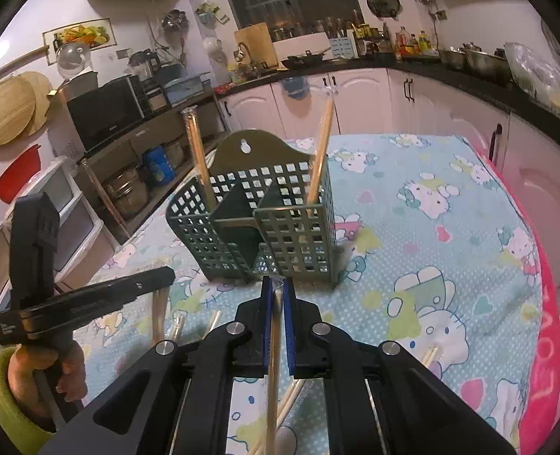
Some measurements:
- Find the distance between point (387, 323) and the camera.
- 18.6 cm
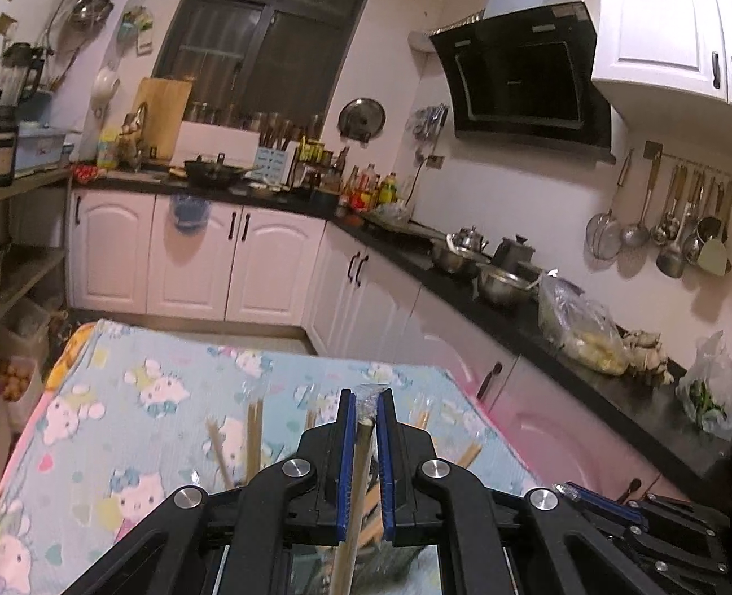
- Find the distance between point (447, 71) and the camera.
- 141.5 cm
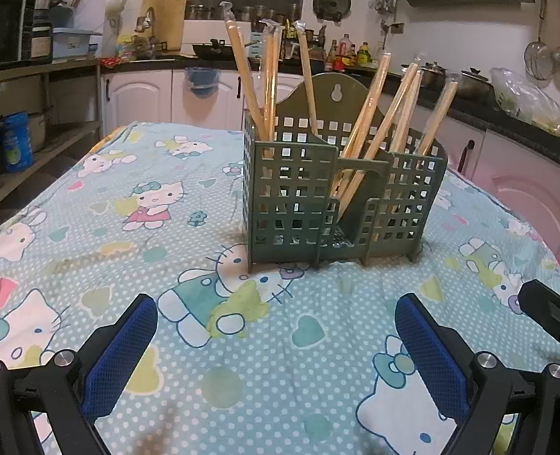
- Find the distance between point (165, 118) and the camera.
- 146.6 cm
